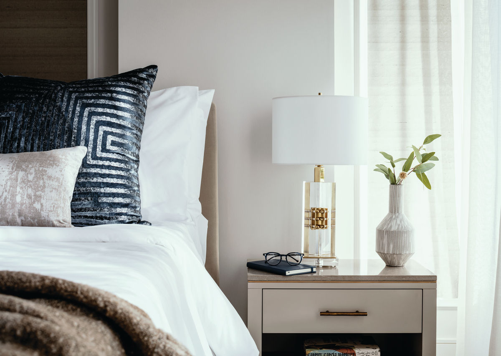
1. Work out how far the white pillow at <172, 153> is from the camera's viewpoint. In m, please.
2.24 meters
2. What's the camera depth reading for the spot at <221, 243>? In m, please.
2.50 meters
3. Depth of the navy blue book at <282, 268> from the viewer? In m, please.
2.19 meters
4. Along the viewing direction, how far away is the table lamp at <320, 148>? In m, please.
2.19 meters
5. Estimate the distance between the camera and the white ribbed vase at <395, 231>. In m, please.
2.24 meters
